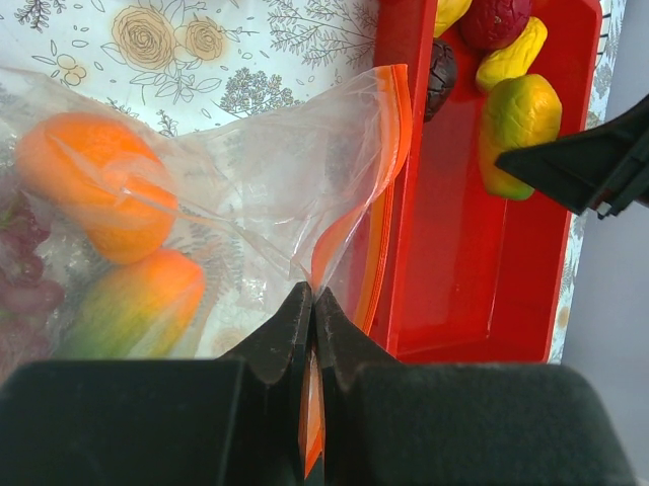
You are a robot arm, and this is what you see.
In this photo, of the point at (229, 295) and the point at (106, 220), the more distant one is the point at (229, 295).
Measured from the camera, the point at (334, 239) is 0.147 m away.
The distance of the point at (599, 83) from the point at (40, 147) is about 0.784 m.
